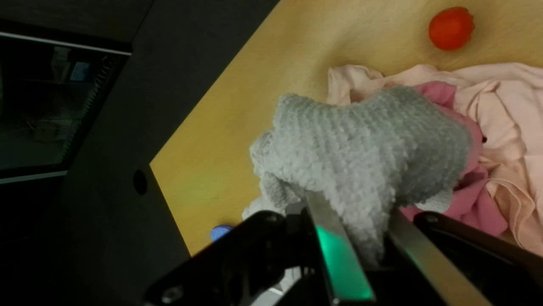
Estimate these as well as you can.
Estimate the distance between the camera and the surface at x=496, y=89. A rough figure will do.
0.3 meters

I'd like the distance from the camera to the surface at x=103, y=21. A rough figure will do.
2.1 meters

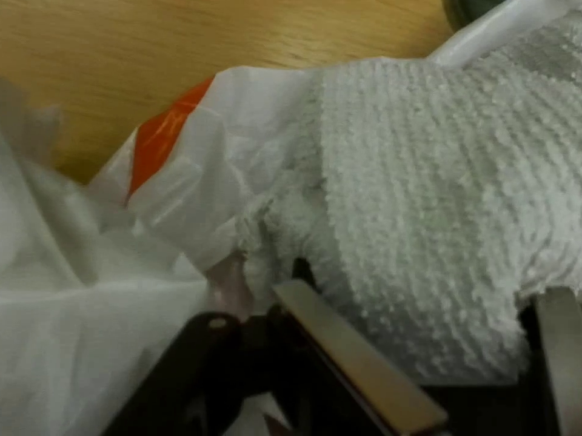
Estimate the distance between the camera and the surface at x=28, y=413. A rough figure will do.
0.1 meters

I'd like the distance from the camera to the surface at x=554, y=161. A rough figure will do.
0.1 meters

